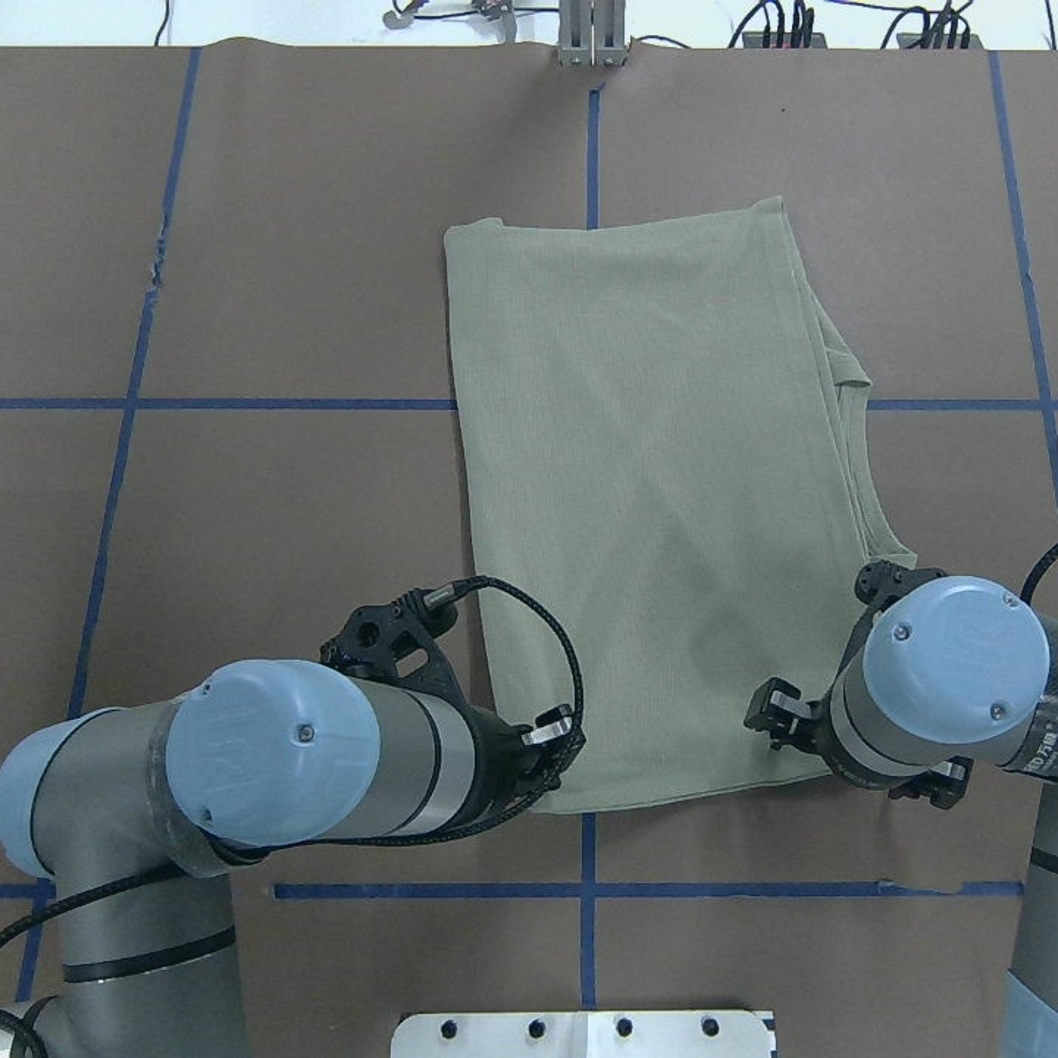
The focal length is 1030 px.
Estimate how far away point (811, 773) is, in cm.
78.2
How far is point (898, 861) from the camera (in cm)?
76.6
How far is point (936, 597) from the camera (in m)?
0.481
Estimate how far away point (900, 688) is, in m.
0.483
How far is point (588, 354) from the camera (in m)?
0.905
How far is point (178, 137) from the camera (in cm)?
99.2
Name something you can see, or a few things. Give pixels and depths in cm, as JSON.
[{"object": "aluminium frame post", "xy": [591, 33], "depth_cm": 99.1}]
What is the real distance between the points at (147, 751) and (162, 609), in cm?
40.1
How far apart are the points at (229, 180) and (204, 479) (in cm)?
31.0
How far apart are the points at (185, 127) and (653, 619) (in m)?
0.663
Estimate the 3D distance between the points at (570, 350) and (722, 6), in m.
0.567
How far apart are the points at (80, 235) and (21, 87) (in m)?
0.204
